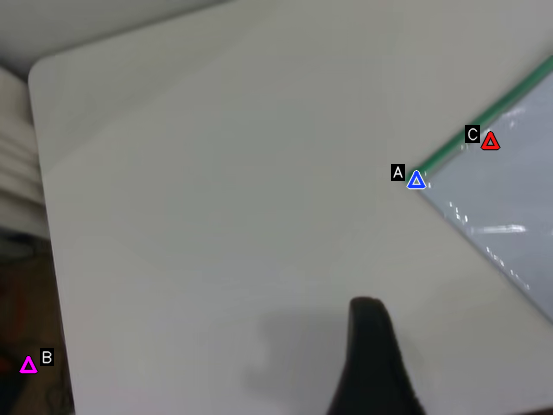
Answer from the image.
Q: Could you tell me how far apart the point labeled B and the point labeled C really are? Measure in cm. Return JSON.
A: {"value_cm": 139.6}
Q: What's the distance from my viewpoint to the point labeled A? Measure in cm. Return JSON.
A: {"value_cm": 59.6}
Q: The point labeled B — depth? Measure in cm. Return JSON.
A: {"value_cm": 149.5}
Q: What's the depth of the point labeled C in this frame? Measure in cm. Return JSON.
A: {"value_cm": 59.4}
